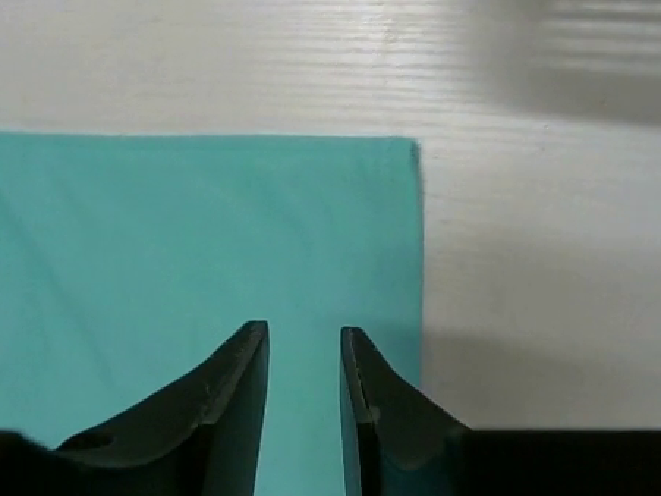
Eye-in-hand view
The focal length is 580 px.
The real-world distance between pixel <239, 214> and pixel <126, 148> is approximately six centimetres.
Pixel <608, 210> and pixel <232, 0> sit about seventeen centimetres from each other.
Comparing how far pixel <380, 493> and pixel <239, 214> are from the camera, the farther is pixel <239, 214>.
